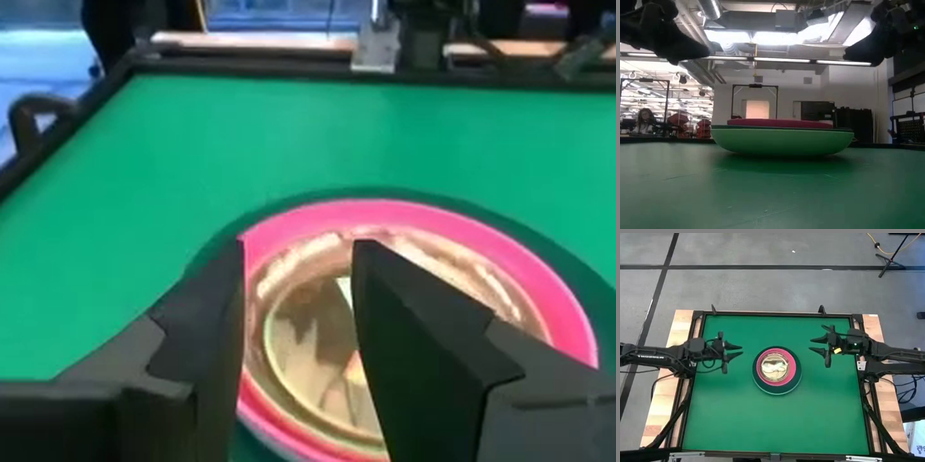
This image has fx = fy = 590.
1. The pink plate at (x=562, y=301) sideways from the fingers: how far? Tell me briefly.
Maybe 157 mm right.
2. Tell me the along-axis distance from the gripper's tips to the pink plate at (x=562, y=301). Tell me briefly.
That'd be 164 mm.
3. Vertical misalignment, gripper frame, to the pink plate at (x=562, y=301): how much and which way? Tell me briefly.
You need 117 mm down.
